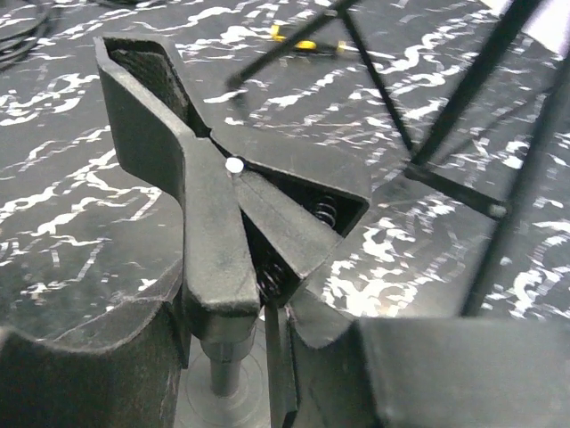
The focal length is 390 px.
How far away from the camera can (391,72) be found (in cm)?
47.1

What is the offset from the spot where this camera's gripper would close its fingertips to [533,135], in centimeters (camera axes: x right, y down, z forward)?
(14.7, -5.9, 5.9)

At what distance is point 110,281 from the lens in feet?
0.99

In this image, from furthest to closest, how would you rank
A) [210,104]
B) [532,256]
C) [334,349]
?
[210,104] → [532,256] → [334,349]

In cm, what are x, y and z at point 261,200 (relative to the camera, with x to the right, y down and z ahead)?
(-0.6, -0.3, 9.9)

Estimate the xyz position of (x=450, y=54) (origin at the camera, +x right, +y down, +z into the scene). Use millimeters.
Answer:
(205, -198, 501)

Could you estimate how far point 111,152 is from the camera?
0.37 meters

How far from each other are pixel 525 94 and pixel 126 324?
1.756 feet

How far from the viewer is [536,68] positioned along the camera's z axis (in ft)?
1.66

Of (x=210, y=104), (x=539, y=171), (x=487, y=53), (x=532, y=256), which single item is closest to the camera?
(x=539, y=171)

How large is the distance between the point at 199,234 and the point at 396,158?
0.35 meters

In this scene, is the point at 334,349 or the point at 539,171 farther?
the point at 539,171

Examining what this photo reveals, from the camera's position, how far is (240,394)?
27.1cm

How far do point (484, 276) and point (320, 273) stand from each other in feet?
0.43

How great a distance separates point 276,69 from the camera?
451mm

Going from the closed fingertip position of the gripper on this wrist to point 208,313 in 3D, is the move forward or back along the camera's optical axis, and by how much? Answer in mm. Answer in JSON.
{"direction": "back", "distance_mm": 73}

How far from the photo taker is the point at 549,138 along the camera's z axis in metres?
0.20

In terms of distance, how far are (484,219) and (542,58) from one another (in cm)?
28.3

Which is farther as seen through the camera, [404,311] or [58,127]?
[58,127]

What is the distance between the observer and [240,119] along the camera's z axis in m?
0.41

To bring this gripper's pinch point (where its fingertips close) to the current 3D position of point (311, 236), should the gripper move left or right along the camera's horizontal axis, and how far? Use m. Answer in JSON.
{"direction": "right", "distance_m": 0.028}

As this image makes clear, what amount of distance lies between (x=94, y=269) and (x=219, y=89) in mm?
235

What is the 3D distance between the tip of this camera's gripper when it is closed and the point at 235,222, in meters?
0.07

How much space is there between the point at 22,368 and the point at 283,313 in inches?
2.43

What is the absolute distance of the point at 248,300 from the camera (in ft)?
0.25

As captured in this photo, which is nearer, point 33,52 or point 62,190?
point 62,190

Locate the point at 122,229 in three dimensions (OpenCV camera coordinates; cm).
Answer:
(-14.3, 1.4, 32.6)
